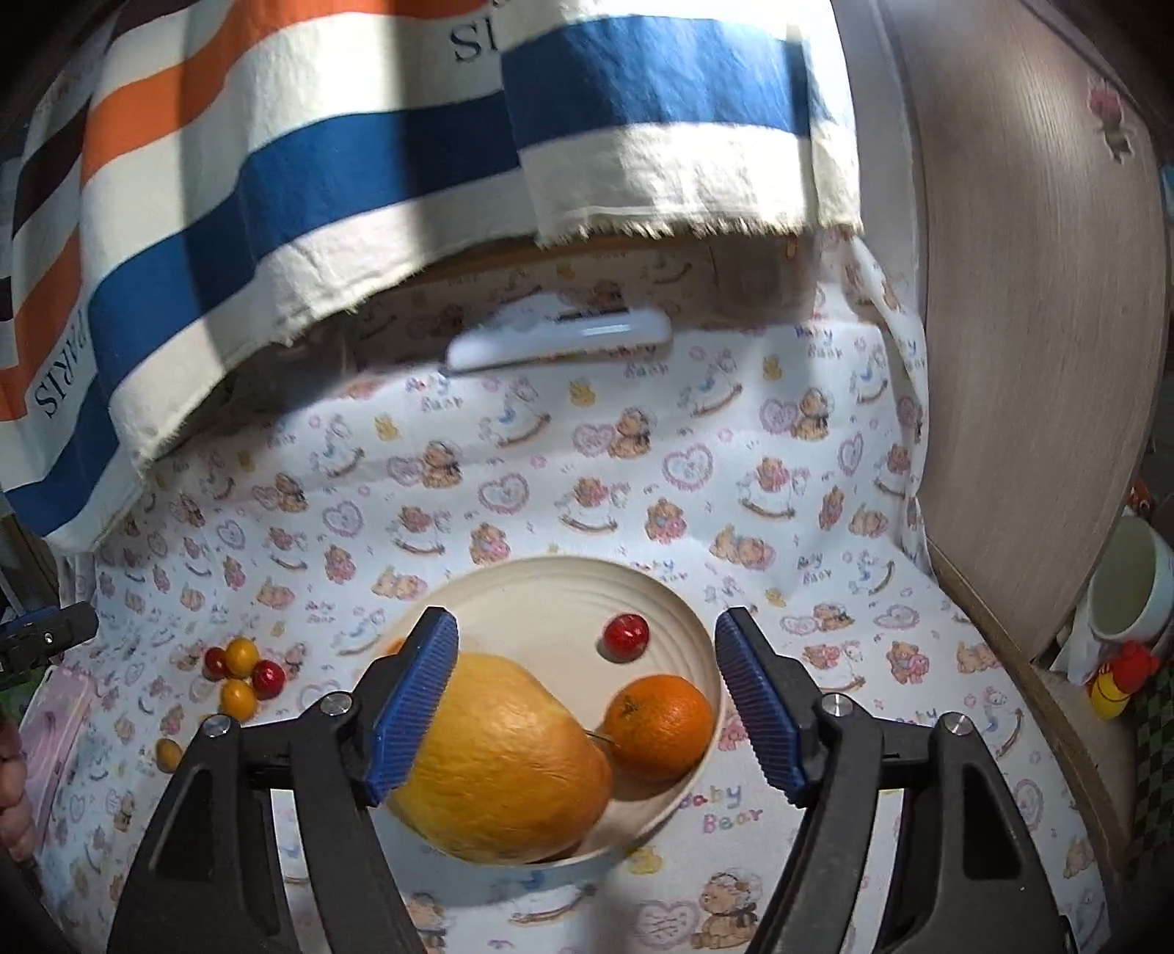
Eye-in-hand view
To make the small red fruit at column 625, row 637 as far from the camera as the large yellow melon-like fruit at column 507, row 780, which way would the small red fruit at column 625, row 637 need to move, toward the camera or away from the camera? Toward the camera
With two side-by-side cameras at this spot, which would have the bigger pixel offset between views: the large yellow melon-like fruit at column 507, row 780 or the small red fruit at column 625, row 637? The large yellow melon-like fruit
